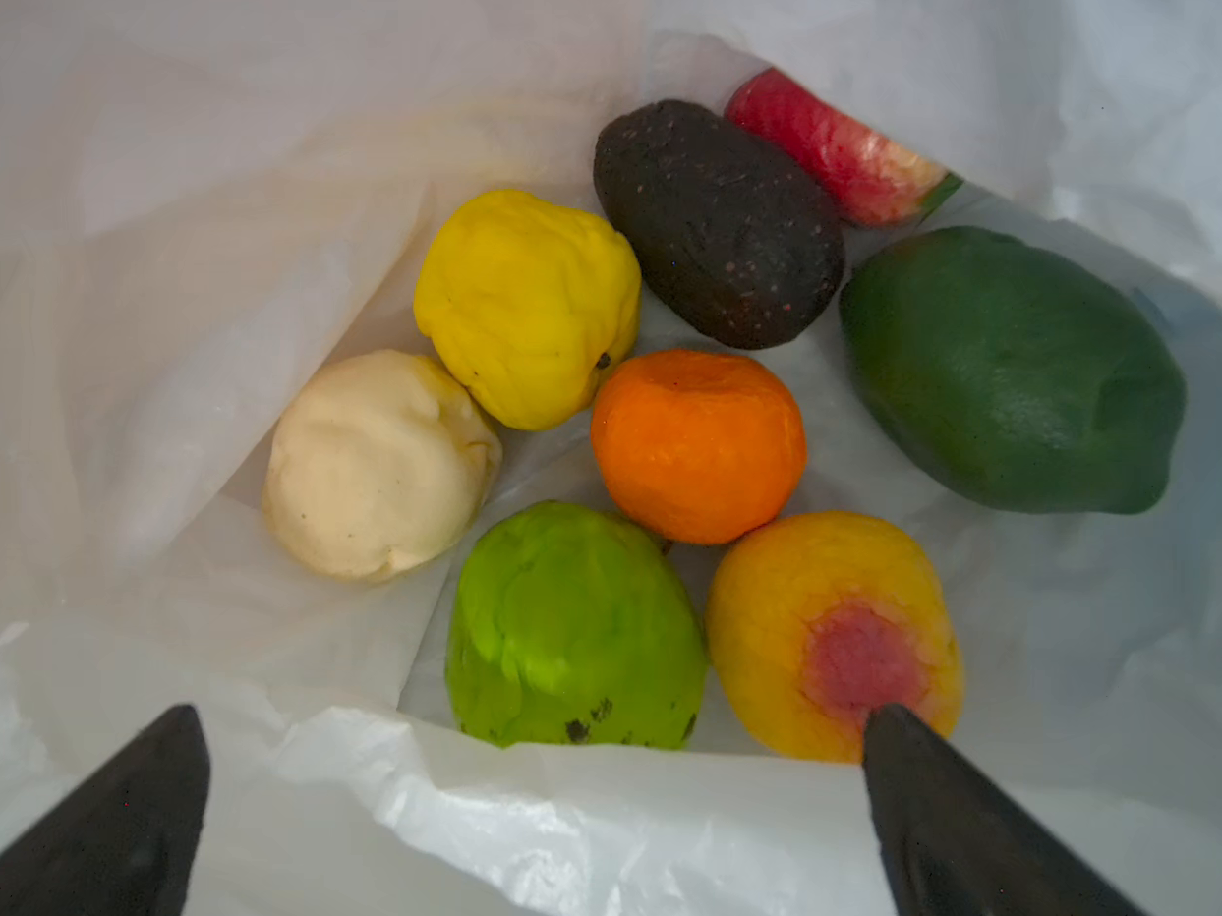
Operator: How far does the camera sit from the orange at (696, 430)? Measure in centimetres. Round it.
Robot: It's about 18 cm away.
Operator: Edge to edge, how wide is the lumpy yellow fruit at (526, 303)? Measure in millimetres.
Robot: It's about 65 mm across.
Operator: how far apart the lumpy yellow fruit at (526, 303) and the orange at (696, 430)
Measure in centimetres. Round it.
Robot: About 6 cm apart.
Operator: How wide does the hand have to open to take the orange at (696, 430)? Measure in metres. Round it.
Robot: Roughly 0.06 m.
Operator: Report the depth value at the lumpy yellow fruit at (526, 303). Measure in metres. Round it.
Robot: The lumpy yellow fruit at (526, 303) sits about 0.19 m away.
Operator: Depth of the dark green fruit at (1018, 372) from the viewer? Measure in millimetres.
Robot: About 169 mm.
